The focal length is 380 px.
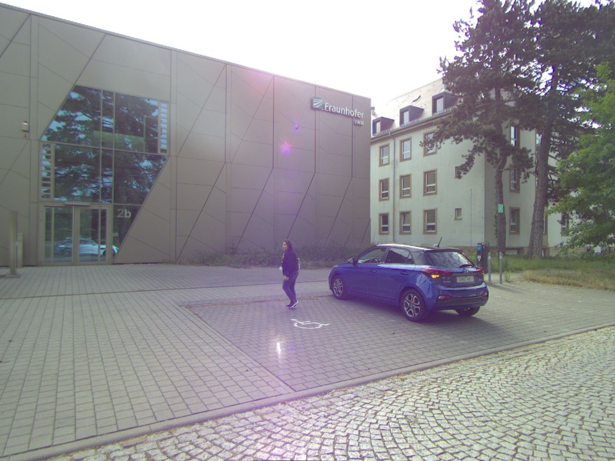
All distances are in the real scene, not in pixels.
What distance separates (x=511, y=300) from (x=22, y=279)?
1361 cm

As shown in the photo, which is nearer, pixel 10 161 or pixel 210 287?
pixel 210 287

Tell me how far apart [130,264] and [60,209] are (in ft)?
12.5

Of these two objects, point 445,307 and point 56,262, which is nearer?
point 445,307

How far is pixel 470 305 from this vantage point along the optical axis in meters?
8.15

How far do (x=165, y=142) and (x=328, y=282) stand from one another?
11.8 metres

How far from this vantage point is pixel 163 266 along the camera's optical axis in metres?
14.7

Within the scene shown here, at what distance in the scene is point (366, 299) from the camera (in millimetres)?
9459

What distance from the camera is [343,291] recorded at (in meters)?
9.69

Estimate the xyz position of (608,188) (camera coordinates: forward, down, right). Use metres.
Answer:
(14.00, -1.43, 10.69)

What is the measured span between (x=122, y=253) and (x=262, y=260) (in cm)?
626

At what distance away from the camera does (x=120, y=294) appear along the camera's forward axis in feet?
28.8

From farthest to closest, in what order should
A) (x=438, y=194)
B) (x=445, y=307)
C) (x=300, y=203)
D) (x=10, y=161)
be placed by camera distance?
(x=438, y=194), (x=300, y=203), (x=10, y=161), (x=445, y=307)

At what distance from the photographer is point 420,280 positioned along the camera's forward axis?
7.43 metres

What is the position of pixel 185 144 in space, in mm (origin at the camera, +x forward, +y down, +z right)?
(18120, -4013, -5906)

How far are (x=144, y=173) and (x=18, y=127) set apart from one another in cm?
2374

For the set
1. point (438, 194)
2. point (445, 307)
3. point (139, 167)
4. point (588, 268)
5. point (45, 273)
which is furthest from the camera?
point (139, 167)

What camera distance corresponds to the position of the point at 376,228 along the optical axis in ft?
134

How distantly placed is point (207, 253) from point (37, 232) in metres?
7.08

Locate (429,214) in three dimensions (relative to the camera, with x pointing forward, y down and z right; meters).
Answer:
(41.45, -1.64, 13.15)

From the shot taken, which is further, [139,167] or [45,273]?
[139,167]

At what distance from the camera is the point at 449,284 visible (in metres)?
7.40

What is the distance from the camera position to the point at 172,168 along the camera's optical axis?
17.7 m
